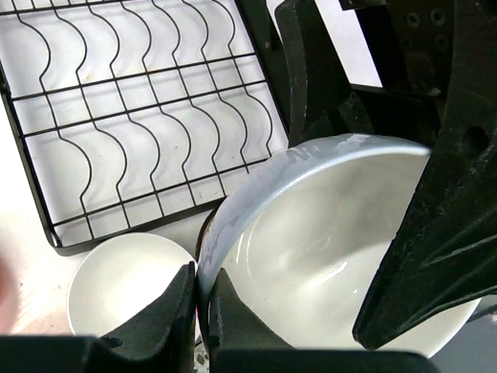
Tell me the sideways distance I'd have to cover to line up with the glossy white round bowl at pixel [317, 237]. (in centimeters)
5.0 centimeters right
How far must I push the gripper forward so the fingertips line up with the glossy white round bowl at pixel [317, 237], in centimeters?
~2.7 centimeters
